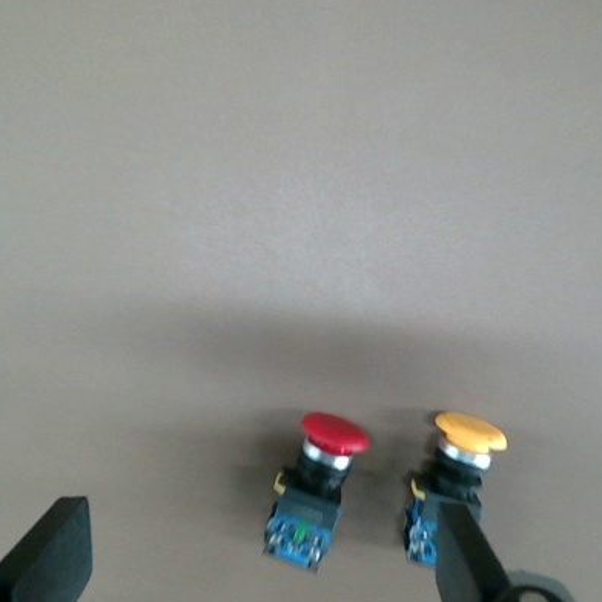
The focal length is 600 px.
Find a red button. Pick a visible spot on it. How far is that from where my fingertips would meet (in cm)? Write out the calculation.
Where the fingertips would meet: at (268, 516), depth ~ 16.4 cm
Red button: at (329, 432), depth ~ 31.9 cm
Forward = object depth - fingertip depth = 31.9 - 16.4 = 15.5 cm
Right of the fingertips ~ 2.2 cm
Down from the fingertips ~ 1.1 cm
Distance = sqrt(forward**2 + right**2 + down**2) = sqrt(15.5**2 + 2.2**2 + 1.1**2) = 15.7 cm
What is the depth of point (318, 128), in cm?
33.8
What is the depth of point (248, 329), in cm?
34.4
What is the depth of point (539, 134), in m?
0.334
